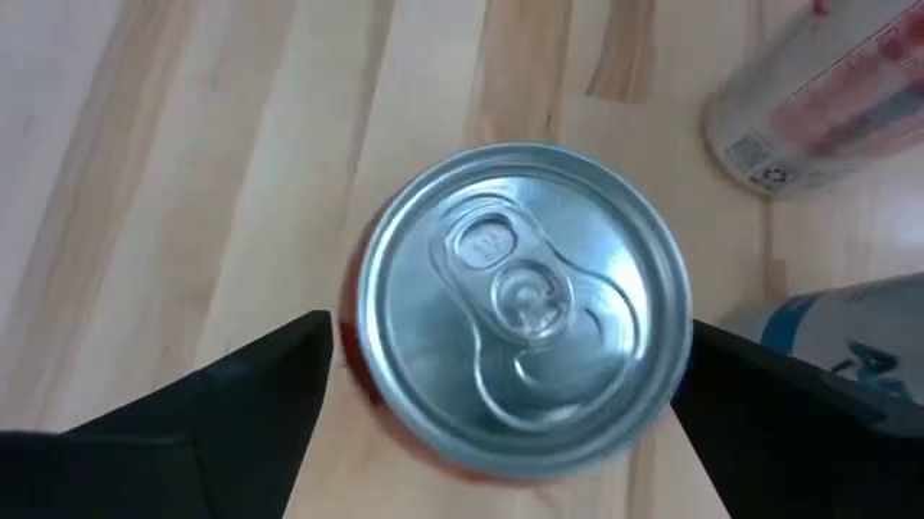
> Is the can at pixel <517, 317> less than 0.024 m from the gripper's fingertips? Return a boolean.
false
